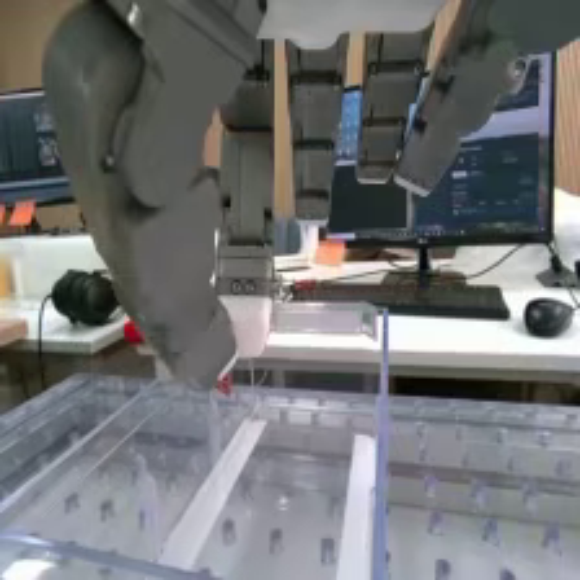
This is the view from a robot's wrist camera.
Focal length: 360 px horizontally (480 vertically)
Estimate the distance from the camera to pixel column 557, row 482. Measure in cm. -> about 19.0 cm
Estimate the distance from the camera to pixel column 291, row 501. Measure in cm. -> about 18.7 cm
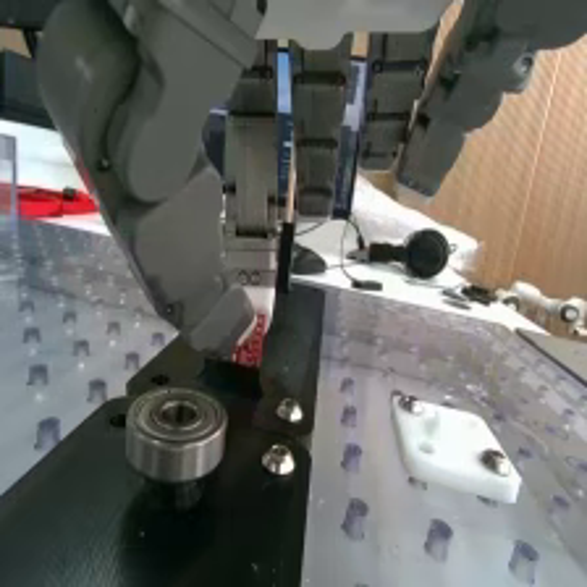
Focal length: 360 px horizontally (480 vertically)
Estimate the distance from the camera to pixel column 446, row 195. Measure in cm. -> about 240.8 cm
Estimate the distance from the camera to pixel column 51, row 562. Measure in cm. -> about 7.0 cm
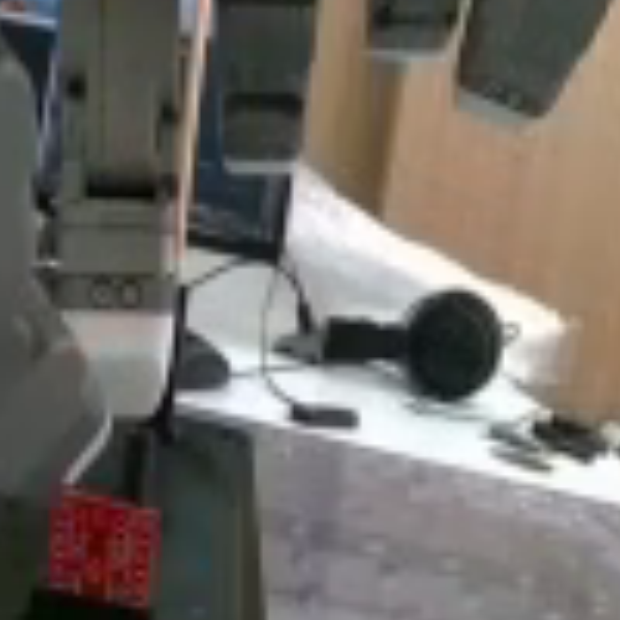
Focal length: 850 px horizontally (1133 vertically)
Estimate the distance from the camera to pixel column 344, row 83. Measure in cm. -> about 275.4 cm
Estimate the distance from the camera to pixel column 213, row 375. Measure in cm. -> about 75.9 cm
